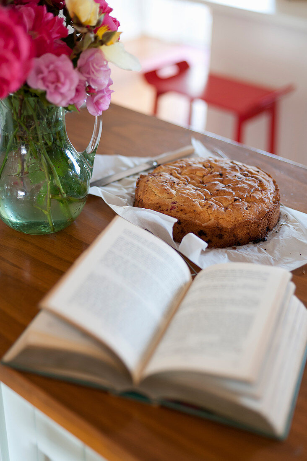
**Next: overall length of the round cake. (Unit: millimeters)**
Judging from the image, the round cake is about 215 mm long.

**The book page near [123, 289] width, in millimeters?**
For the book page near [123, 289], the width is 125 mm.

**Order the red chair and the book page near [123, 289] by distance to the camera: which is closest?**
Of the red chair and the book page near [123, 289], the shallower in depth is the book page.

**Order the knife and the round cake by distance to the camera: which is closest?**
For the knife versus the round cake, closer to the camera is the round cake.

